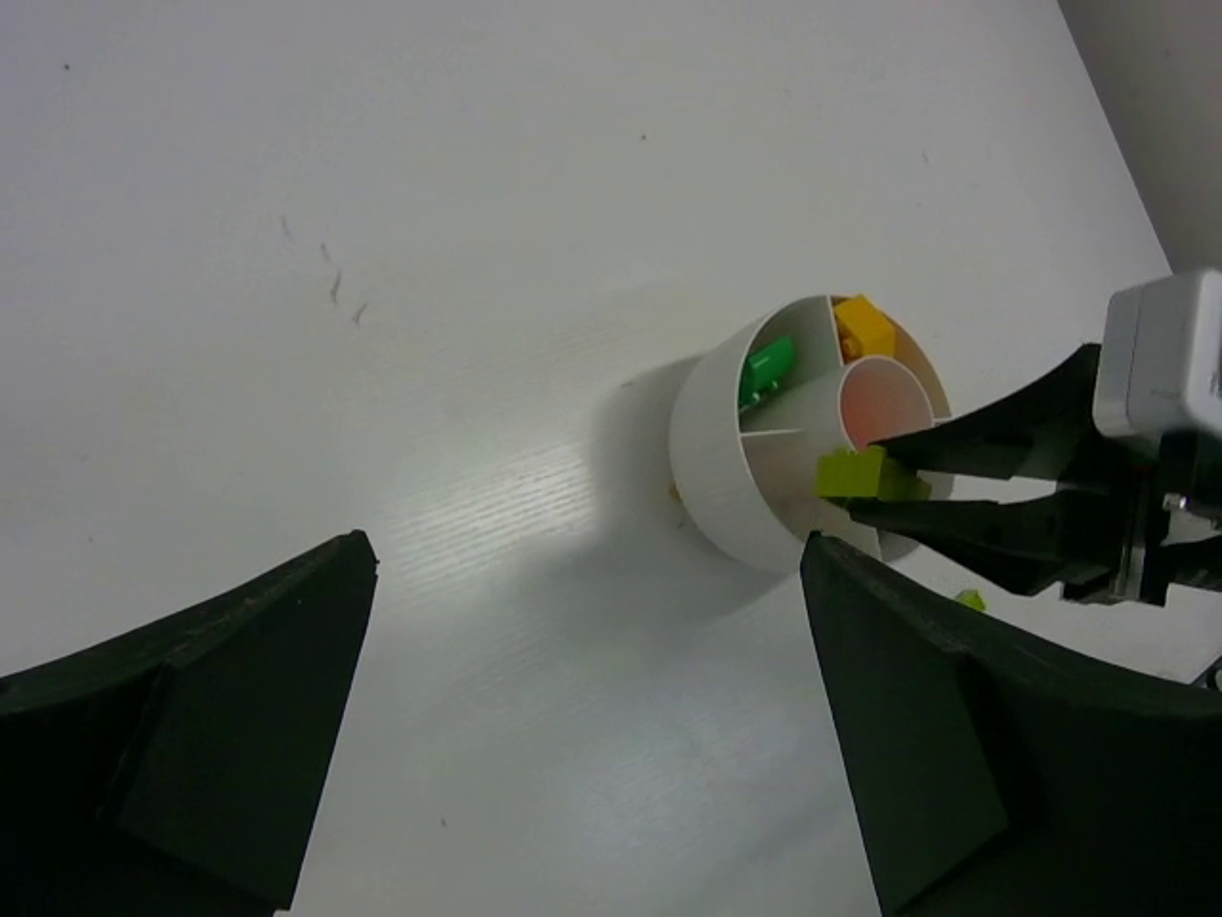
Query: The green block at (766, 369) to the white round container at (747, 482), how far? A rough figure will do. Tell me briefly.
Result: The distance is about 0.08 meters.
